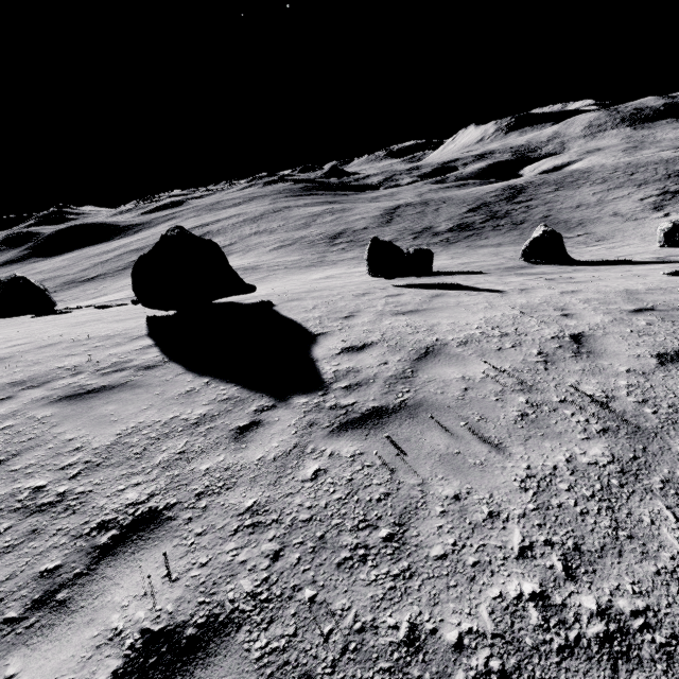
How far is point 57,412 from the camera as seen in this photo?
445 centimetres

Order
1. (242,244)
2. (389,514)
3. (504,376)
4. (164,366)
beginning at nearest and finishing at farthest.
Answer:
1. (389,514)
2. (504,376)
3. (164,366)
4. (242,244)

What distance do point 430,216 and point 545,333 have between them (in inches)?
1828

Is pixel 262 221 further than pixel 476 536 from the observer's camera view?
Yes

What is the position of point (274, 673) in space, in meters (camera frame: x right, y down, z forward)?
(-0.33, 1.70, 1.73)

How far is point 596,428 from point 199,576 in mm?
3549

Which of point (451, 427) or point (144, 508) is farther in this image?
point (451, 427)

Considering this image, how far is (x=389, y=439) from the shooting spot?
3.29 m

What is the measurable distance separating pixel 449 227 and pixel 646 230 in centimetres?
1811

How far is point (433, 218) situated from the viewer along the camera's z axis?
46531mm

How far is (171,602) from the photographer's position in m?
2.09

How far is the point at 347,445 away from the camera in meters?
3.28

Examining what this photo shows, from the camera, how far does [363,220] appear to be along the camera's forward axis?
52844 mm

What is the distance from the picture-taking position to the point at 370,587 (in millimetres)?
2072

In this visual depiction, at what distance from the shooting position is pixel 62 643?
6.36 feet

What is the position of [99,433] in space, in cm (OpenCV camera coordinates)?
(-277, 108, 391)

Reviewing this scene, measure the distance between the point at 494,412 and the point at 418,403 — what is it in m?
0.78

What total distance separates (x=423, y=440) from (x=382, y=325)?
355cm

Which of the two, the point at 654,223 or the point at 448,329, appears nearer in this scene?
the point at 448,329

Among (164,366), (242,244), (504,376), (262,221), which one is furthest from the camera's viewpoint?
(262,221)

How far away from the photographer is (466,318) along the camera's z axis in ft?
21.2

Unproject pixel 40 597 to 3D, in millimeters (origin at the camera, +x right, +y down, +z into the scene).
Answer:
(-1936, 1675, 2201)

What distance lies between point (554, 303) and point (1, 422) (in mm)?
9322
